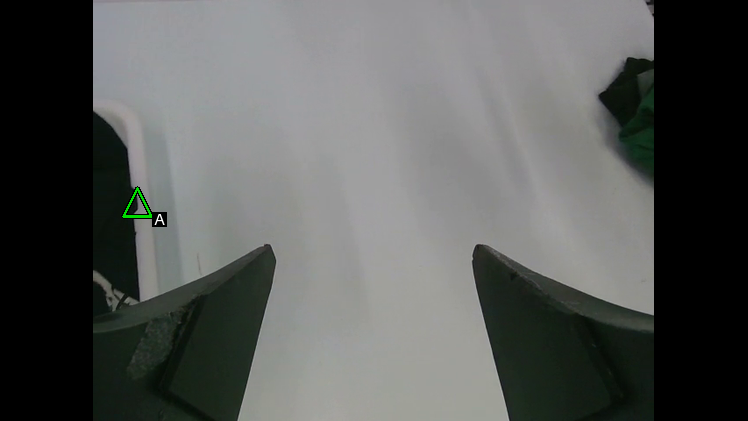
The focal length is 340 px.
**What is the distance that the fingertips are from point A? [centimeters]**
26.5 centimeters.

